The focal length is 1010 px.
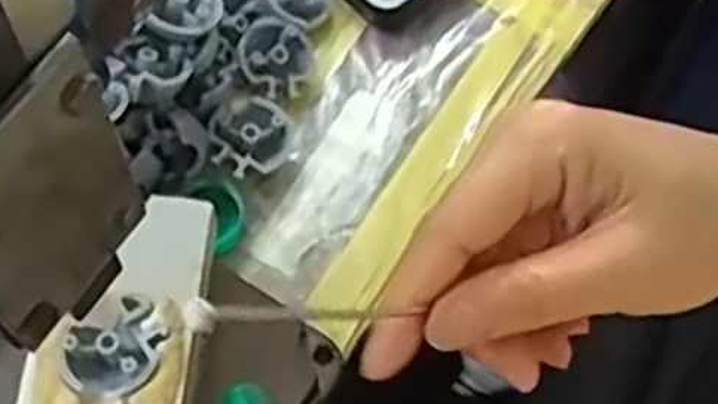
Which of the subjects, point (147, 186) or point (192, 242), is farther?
point (147, 186)

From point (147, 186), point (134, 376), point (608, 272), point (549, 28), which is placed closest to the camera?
point (608, 272)

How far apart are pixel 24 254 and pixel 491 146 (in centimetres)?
13.0

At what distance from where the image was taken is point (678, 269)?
0.28 m

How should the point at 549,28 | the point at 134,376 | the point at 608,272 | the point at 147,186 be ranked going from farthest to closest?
the point at 549,28 → the point at 147,186 → the point at 134,376 → the point at 608,272

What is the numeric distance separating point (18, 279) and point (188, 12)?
215 millimetres

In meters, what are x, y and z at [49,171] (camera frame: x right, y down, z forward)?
(-0.073, -0.007, 0.236)

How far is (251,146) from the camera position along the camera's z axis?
45.6 centimetres

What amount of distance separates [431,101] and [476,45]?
0.137 ft

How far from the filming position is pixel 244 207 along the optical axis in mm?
456

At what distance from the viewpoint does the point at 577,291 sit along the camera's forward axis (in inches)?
10.94

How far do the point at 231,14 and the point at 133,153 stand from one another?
0.305 feet

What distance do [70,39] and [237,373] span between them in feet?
0.68

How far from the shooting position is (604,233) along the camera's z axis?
0.28 meters

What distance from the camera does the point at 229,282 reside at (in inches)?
16.25

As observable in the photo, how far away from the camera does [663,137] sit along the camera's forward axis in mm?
289

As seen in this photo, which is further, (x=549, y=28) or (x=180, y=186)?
(x=549, y=28)

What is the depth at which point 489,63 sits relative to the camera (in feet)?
1.62

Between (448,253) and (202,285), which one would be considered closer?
(448,253)

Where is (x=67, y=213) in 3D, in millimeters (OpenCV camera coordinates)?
(-74, 3, 256)

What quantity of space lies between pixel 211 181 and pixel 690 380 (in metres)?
0.26

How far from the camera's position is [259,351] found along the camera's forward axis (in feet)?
1.32

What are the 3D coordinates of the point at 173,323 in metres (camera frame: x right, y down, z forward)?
(-0.069, 0.045, 0.376)
